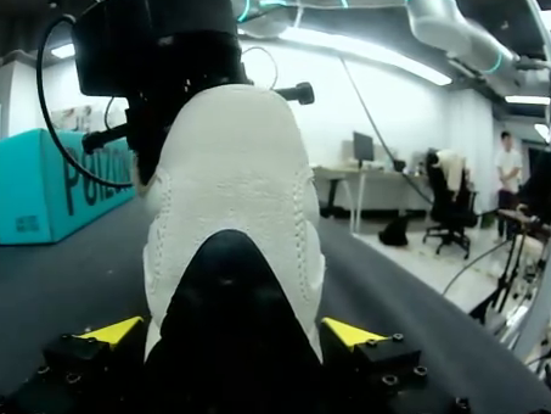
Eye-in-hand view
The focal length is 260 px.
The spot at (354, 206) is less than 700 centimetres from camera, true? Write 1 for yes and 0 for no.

1

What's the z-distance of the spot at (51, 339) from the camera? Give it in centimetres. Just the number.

9.3

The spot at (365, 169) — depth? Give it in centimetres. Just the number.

310.7

